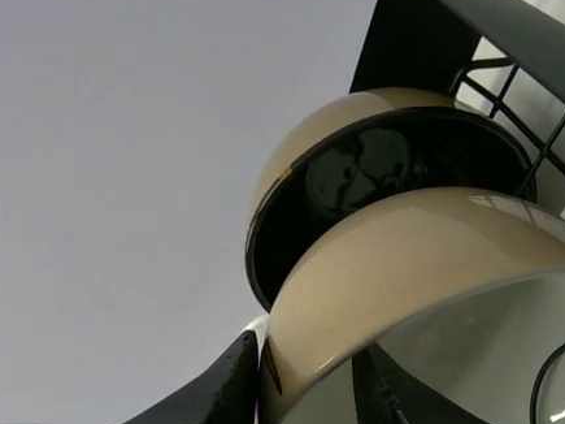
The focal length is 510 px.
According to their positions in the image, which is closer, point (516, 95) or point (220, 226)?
point (516, 95)

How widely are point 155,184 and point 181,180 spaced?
18 millimetres

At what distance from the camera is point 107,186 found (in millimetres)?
368

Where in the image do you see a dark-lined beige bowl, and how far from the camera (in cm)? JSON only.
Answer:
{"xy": [394, 174], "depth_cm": 21.7}

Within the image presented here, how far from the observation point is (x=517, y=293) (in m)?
0.166

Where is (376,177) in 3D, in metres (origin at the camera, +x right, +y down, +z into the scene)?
(0.040, -0.014, 0.217)

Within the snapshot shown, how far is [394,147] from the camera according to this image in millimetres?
213

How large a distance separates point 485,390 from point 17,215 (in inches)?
12.97

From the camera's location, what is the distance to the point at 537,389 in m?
0.166

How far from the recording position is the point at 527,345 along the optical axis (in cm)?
16.8

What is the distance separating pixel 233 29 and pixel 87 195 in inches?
6.09

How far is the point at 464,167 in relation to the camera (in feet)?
0.661

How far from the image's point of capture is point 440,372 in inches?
7.06

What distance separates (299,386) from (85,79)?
26.8 cm

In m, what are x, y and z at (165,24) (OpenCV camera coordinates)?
(-0.067, -0.107, 0.307)

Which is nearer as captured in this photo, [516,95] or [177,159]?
[516,95]

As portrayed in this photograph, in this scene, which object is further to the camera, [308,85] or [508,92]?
[308,85]

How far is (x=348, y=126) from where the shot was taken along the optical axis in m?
0.166
